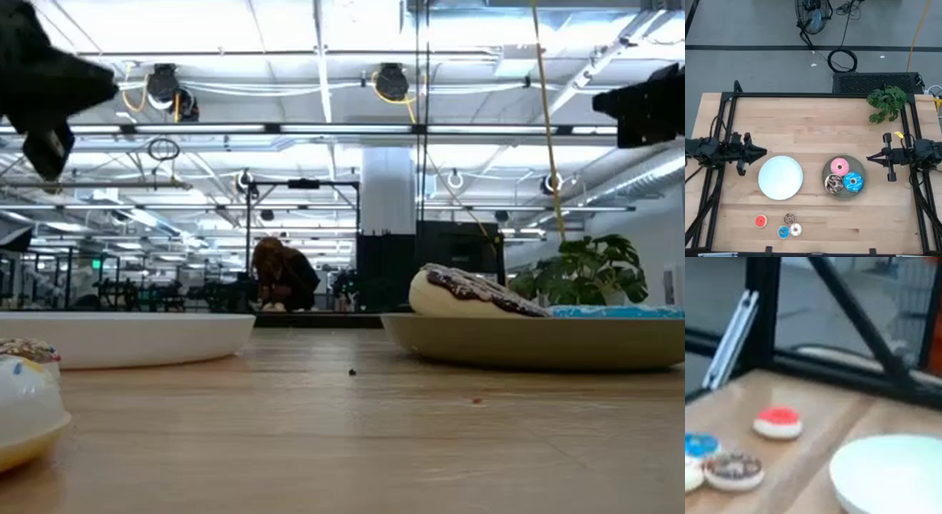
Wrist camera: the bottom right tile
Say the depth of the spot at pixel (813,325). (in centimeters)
349.6 centimeters

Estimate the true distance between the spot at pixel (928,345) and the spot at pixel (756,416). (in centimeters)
197.4 centimeters

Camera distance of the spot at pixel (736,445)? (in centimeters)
54.7 centimeters

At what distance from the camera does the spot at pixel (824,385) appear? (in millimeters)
757 millimeters

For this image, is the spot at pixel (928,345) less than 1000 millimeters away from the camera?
no

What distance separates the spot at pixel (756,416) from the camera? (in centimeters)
62.3 centimeters

